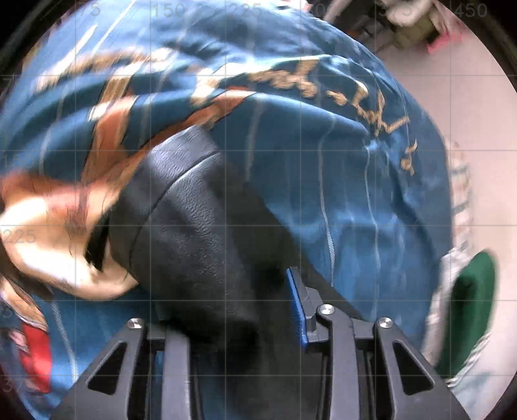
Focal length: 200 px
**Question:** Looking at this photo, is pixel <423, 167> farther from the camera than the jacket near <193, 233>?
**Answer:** Yep.

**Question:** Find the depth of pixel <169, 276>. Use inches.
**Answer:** 2.4

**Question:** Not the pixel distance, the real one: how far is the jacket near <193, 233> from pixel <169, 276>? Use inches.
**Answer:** 0.7

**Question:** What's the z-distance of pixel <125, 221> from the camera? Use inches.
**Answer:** 2.3

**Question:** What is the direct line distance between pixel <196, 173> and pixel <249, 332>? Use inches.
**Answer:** 2.6

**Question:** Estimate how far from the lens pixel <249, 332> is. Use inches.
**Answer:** 2.9

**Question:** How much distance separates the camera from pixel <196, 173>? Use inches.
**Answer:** 2.5

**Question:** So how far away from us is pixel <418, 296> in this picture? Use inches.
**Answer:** 6.3

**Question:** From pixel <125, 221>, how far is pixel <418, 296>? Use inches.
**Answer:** 10.6

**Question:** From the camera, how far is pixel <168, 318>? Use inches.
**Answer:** 2.8

